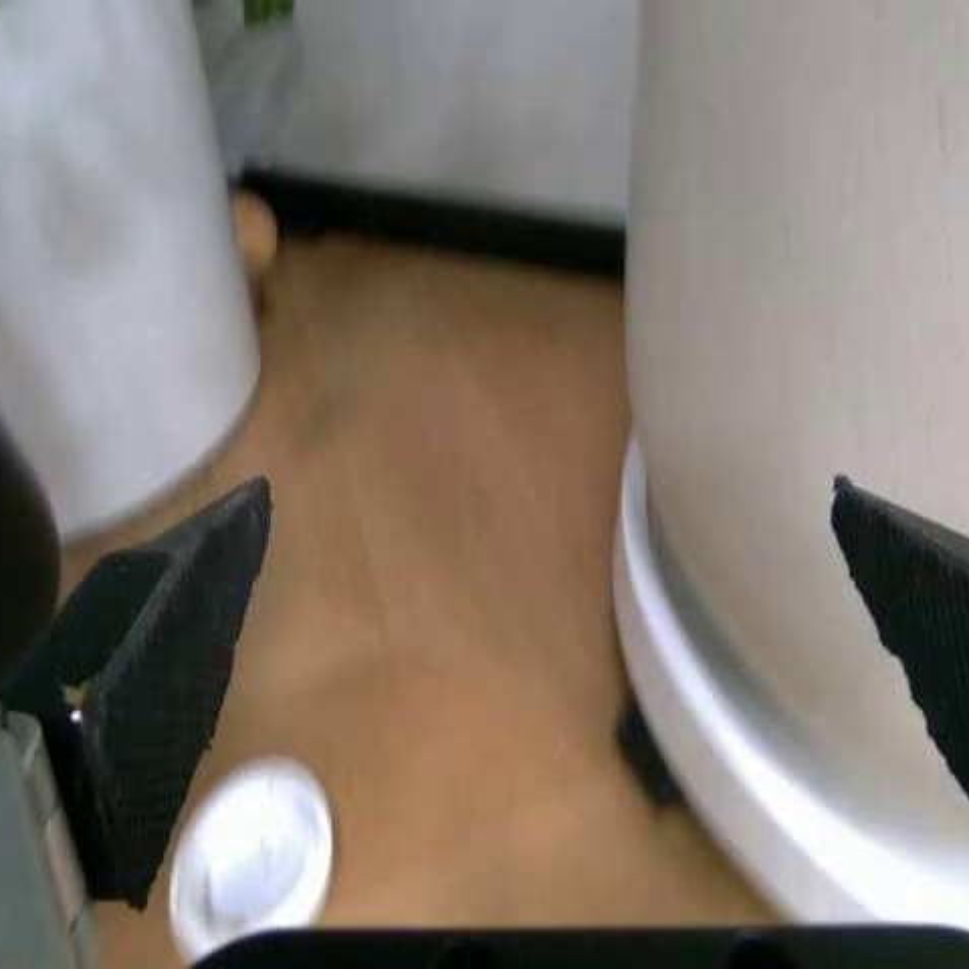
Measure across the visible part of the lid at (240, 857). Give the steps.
Real size ~ 9.4 cm
Opposite edges: (170, 879), (333, 829)
Apparent size = sqrt((333 - 170)**2 + (879 - 829)**2) = 170 px
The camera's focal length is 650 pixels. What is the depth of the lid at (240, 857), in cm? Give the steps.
Depth = focal length * real size / apparent size = 650 * 9.4 / 170 = 35.9 cm
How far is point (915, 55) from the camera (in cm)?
14.5
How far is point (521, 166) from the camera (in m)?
0.75
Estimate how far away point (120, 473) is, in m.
0.57
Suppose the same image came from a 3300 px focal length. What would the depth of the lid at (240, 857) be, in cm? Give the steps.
Depth = focal length * real size / apparent size = 3300 * 9.4 / 170 = 182.5 cm
